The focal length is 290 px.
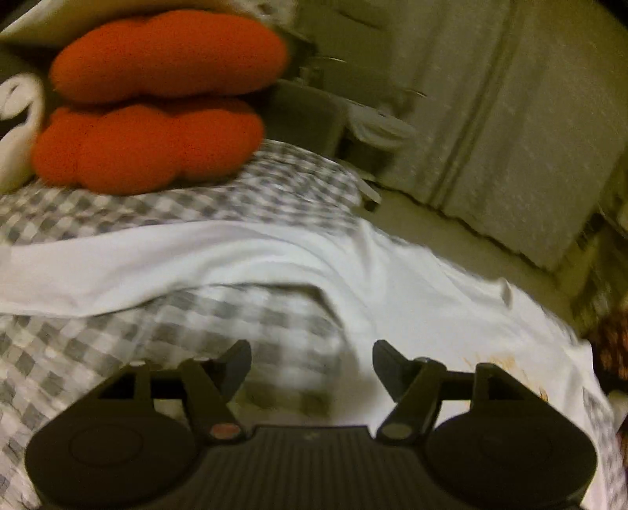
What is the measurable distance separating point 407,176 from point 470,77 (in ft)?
2.52

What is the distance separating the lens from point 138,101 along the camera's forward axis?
263mm

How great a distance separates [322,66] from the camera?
3.624 feet

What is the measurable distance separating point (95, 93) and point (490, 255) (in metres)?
1.93

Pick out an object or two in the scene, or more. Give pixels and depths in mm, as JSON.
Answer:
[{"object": "grey-and-white checked sheet", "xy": [79, 353], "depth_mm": 147}, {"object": "white garment", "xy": [275, 255], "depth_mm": 220}]

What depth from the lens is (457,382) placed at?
8.6cm

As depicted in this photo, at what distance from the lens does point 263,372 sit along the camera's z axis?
0.17 meters

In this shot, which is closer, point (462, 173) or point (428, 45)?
point (428, 45)

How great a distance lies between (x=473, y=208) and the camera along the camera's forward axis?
1619 mm

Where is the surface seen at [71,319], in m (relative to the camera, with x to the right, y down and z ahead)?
(-0.175, 0.031, 0.162)

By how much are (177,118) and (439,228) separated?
5.168ft

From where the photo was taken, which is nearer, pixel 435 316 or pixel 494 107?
pixel 435 316

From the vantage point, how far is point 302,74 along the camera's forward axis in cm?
115.6

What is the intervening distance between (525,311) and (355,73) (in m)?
1.36

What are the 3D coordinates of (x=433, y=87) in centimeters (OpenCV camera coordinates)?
(70.2, -108.3, 131.7)

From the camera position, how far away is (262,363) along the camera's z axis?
17.4 centimetres

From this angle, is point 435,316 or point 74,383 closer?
point 74,383

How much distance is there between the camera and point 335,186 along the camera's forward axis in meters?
0.53
